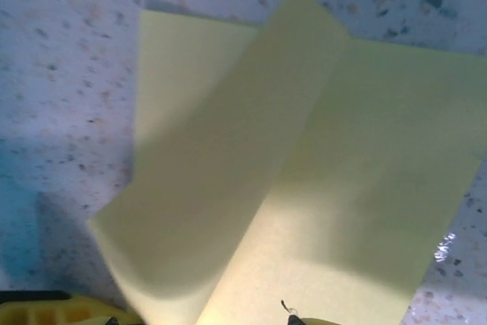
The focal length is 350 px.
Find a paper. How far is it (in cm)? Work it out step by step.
Pixel: (303, 177)
Opposite edges: (134, 182), (430, 256)
Size in pixels = √((430 − 134)² + (256 − 182)²) = 305 px
Actual size ≈ 9.3 cm
Depth = focal length × actual size / size in pixels = 350 × 9.3 / 305 = 10.7 cm
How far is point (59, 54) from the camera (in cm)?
11.5
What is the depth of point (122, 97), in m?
0.113
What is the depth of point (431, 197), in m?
0.089
